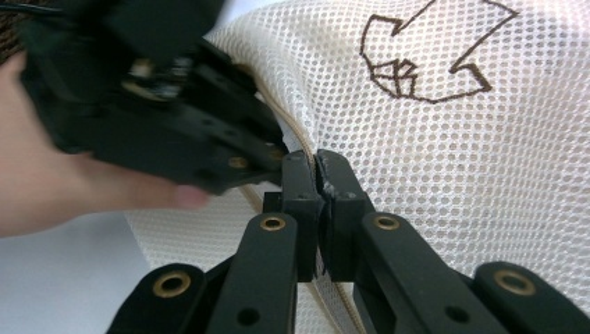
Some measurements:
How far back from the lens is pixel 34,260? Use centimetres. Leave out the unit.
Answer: 20.8
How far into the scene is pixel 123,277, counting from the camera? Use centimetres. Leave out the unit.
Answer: 19.1
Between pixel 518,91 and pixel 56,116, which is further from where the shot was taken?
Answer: pixel 518,91
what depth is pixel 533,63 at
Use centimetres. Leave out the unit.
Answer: 16.1
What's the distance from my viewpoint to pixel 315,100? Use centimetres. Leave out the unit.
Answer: 17.1
